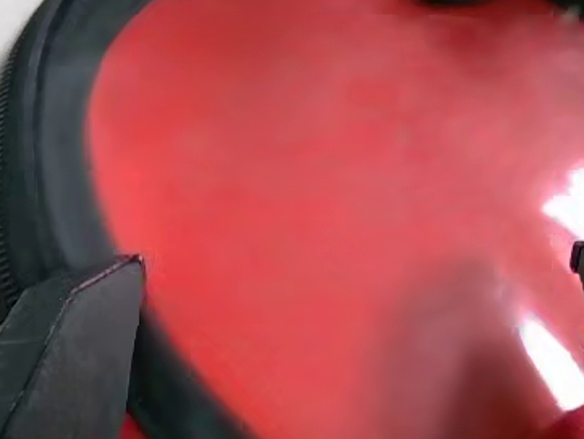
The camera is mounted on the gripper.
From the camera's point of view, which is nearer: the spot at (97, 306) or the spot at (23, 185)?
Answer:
The spot at (97, 306)
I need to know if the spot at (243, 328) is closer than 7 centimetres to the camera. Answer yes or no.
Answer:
No
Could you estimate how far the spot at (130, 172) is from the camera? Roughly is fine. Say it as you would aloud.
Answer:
Twelve centimetres
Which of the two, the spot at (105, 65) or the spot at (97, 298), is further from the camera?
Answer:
The spot at (105, 65)
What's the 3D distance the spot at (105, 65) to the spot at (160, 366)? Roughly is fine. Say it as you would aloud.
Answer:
Six centimetres
